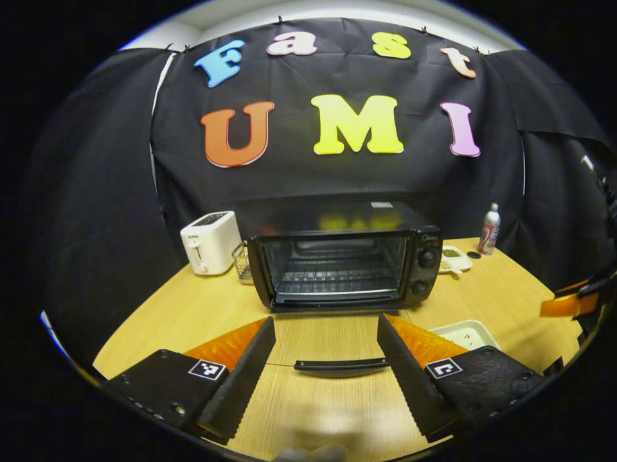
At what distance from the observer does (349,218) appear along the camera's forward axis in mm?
357

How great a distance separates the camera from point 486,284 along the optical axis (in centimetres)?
33.7

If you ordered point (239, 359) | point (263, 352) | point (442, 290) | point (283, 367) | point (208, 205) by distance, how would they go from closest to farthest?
point (239, 359) → point (263, 352) → point (283, 367) → point (442, 290) → point (208, 205)

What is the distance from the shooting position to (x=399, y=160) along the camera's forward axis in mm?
646

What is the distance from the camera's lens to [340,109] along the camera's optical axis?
61.3 cm

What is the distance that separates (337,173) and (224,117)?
51.0cm

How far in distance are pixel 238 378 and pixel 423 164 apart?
2.665 feet

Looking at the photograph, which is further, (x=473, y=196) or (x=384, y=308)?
(x=473, y=196)

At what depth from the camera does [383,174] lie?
66.7 centimetres

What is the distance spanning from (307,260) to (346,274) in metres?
0.108

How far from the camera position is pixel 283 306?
14.06 inches

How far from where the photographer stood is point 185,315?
35.8 cm

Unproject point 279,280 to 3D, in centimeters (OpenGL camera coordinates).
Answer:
(-5.9, -11.1, -39.1)

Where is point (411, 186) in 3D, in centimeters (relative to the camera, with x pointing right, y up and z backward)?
(37.2, 18.9, -66.5)

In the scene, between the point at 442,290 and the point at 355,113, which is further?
the point at 355,113

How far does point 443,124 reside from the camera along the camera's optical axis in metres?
0.566

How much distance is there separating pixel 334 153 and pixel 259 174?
28.0 cm
